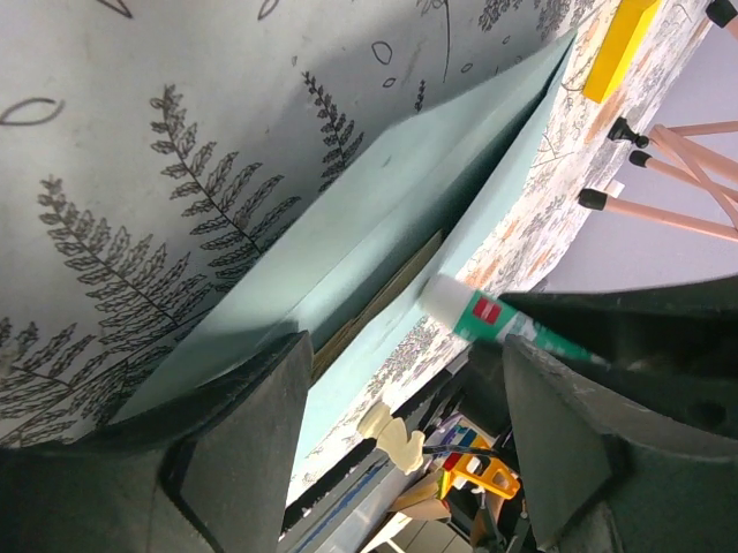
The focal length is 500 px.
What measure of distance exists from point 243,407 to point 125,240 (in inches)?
1.38

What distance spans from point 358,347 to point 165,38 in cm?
13.6

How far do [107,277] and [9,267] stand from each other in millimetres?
15

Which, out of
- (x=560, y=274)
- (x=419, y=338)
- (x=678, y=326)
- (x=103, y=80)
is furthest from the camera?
(x=560, y=274)

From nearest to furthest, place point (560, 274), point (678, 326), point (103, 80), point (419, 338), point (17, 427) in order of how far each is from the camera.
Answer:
point (103, 80) → point (17, 427) → point (678, 326) → point (419, 338) → point (560, 274)

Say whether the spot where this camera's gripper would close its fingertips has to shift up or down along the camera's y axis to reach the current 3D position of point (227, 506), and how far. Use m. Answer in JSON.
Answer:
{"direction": "down", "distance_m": 0.018}

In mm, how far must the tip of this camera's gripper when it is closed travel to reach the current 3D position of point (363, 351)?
54

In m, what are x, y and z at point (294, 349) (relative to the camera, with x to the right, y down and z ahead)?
(-0.019, 0.019, 0.129)

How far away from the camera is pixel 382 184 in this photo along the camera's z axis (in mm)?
130

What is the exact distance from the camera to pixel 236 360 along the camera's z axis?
0.410 ft

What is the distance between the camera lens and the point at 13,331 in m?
0.076

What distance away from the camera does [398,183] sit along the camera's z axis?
136 mm

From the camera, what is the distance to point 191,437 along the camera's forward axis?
0.243ft

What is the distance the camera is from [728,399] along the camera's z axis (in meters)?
0.117

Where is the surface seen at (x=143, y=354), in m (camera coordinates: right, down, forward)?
(-0.045, 0.016, 0.102)

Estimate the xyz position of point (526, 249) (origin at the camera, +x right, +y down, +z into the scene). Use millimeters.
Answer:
(137, -23, 421)

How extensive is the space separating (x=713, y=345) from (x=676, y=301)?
1.8cm

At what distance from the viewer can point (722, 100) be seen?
621 millimetres

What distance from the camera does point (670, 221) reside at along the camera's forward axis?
46.9 cm

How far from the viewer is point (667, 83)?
0.552 metres

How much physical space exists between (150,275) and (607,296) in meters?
0.141

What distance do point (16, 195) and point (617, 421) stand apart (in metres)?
0.092

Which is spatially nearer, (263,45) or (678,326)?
(263,45)

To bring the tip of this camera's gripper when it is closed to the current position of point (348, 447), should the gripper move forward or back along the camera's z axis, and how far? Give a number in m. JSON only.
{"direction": "forward", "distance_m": 0.160}

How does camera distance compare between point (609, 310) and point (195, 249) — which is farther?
point (609, 310)

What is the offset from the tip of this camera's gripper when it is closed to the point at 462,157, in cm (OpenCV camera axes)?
(2.0, -5.9, 1.0)

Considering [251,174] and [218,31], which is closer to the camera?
[218,31]
